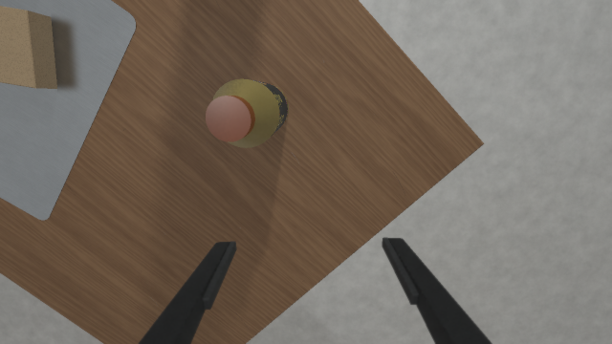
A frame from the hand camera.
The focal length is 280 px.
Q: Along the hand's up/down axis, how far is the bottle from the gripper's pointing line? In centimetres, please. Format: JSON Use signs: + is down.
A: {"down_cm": -5}
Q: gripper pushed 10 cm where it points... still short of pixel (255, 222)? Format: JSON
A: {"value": true}
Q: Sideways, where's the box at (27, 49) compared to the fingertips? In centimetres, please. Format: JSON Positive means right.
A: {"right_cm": -28}
